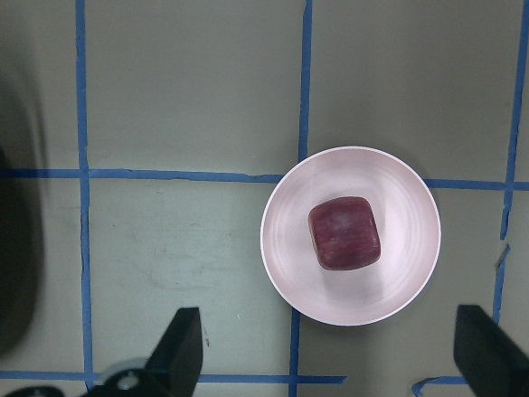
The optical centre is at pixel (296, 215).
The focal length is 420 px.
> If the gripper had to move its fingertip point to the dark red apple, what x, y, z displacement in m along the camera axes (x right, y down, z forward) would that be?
[0.033, -0.022, 0.237]
